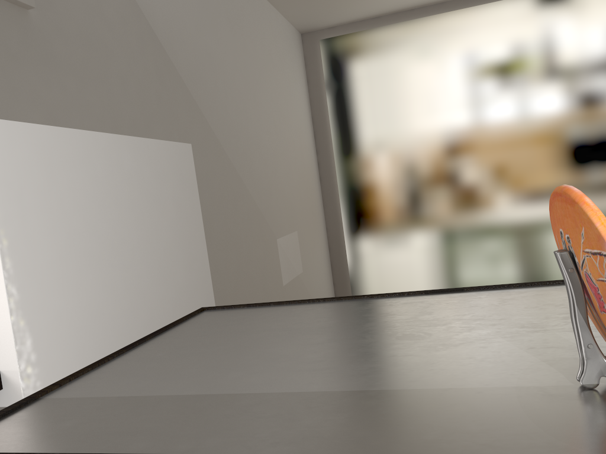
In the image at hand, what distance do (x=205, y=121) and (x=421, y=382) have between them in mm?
2114

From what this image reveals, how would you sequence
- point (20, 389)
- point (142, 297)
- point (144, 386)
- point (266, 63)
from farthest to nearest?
point (266, 63) → point (142, 297) → point (20, 389) → point (144, 386)

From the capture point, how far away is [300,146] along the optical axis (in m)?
4.06

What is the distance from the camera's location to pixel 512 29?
13.2 feet

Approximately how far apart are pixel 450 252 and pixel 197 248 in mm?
2619

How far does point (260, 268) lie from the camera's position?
296 cm

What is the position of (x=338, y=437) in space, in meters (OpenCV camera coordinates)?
(0.03, 0.19, 0.46)

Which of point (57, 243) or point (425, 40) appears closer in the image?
point (57, 243)

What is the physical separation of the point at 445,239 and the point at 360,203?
762 mm

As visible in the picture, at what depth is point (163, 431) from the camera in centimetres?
52

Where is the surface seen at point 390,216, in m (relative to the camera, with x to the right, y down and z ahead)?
(0.73, -0.09, 4.40)

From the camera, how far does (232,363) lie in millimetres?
721

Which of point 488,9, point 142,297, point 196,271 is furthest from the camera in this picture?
point 488,9

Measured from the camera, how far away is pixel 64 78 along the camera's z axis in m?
1.57

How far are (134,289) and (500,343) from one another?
1.40 meters

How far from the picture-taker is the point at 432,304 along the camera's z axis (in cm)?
92

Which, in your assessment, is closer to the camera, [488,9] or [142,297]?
[142,297]

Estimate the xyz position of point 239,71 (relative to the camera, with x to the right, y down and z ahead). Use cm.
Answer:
(-36, -89, 299)

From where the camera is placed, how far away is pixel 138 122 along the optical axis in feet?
6.34

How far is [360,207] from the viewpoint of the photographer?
4.46 metres

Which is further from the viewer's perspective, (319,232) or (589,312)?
(319,232)

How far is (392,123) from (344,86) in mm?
520

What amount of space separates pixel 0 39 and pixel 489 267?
3.75 metres
